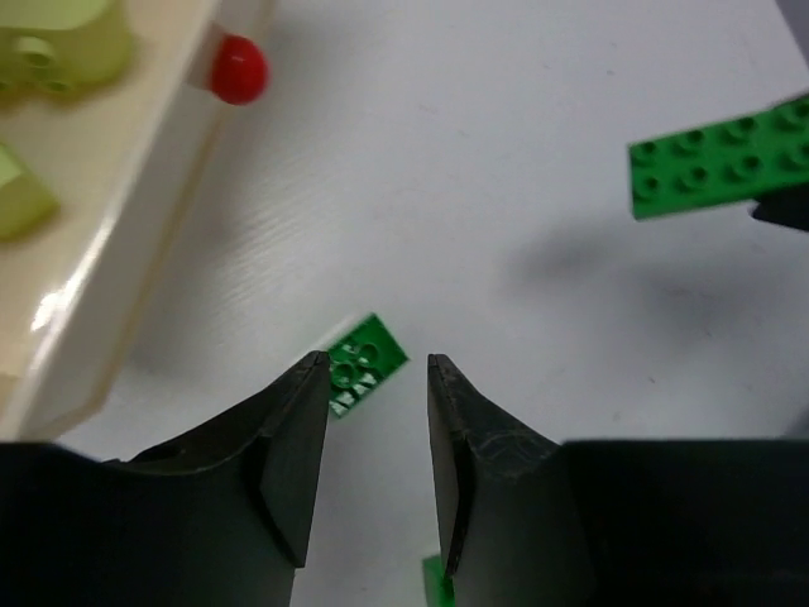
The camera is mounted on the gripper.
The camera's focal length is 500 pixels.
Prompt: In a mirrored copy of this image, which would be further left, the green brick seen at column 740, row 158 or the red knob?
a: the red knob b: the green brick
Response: b

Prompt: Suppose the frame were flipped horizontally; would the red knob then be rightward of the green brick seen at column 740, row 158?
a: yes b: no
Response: a

